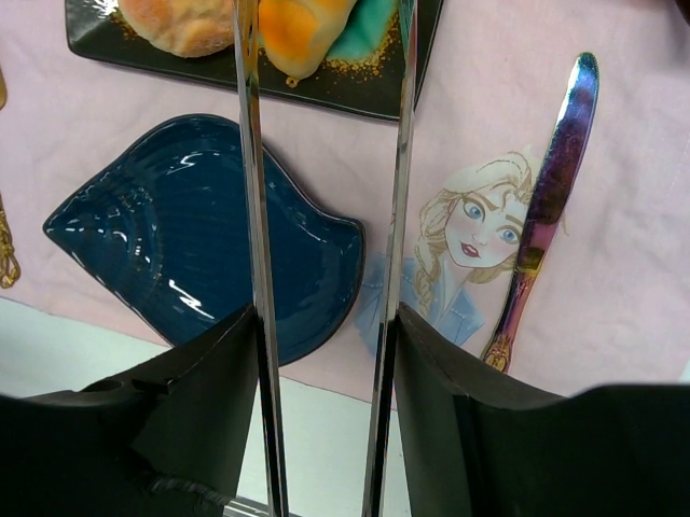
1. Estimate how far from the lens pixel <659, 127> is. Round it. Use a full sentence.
Pixel <659, 127> lies at roughly 8 inches from the camera.
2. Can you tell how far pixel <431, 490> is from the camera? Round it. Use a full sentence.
From the viewpoint of this photo, pixel <431, 490> is 3 inches away.
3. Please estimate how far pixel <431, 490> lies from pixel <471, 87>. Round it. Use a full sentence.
The vector from pixel <431, 490> to pixel <471, 87> has a length of 8 inches.
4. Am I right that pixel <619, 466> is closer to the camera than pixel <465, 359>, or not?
Yes.
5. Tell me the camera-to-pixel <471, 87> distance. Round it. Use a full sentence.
Relative to the camera, pixel <471, 87> sits at a depth of 9 inches.
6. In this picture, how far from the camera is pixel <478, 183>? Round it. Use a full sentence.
The z-distance from the camera to pixel <478, 183> is 9 inches.
